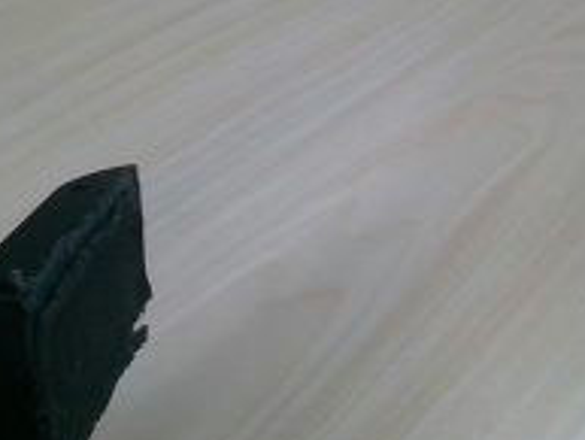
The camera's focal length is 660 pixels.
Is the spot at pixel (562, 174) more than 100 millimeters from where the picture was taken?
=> yes
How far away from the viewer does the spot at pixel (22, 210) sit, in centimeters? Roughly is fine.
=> 23 centimeters
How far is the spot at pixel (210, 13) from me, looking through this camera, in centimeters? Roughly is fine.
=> 28 centimeters
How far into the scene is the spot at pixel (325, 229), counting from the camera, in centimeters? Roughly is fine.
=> 24 centimeters
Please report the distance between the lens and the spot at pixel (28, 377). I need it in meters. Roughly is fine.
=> 0.07 meters
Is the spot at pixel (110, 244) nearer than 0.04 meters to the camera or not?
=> no
